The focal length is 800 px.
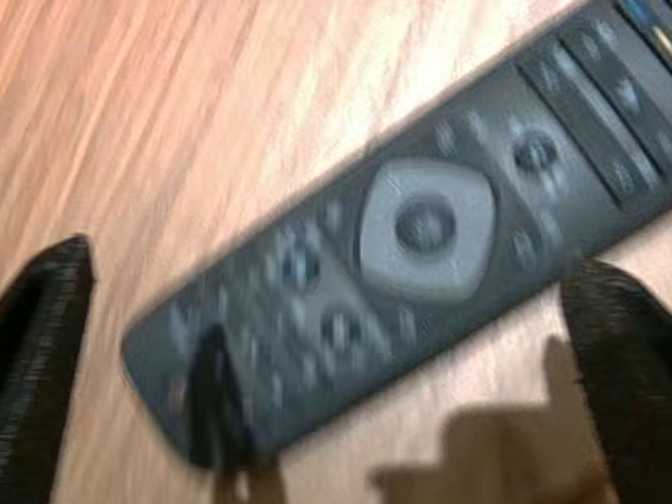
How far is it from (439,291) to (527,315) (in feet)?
0.097

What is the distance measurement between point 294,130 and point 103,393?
89 mm

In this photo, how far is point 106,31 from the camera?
0.750ft

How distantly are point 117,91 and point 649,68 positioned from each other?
139mm

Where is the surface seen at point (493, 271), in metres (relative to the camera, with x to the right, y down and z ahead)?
(0.035, 0.005, 0.184)

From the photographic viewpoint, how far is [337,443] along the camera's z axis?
20.4 centimetres

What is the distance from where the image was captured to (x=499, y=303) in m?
0.182

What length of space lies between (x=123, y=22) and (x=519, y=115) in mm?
116

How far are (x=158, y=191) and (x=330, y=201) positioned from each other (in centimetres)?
5.7

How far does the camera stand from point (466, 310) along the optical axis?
0.183 m

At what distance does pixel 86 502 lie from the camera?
20.8 cm

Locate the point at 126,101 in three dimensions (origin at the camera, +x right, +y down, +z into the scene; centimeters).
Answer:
(-6.0, -4.3, 22.5)

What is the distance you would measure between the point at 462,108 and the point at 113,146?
98 millimetres

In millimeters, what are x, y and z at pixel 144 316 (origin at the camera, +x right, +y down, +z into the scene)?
(-48, 16, 194)

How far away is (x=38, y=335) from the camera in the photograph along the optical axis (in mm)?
99

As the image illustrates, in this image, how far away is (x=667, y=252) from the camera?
0.198m

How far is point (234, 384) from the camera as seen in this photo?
0.620 feet

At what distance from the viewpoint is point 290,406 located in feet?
0.615
